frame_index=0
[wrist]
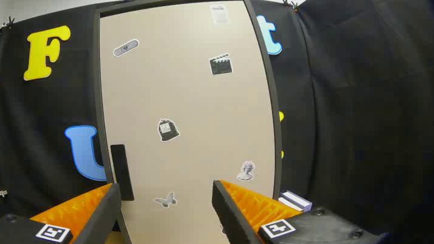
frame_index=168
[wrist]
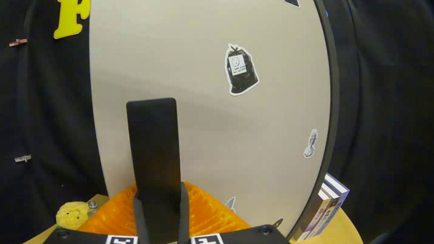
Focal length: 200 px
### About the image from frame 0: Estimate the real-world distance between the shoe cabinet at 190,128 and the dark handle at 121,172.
Somewhere around 17.4 cm.

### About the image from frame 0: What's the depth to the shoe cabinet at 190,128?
37.7 cm.

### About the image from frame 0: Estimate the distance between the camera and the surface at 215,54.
I'd say 37.8 cm.

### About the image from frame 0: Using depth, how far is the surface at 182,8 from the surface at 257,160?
Just about 40.3 cm.

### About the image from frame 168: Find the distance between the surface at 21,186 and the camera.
Around 55.1 cm.

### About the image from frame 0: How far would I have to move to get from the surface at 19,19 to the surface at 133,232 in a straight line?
Best guess: 133.7 cm.

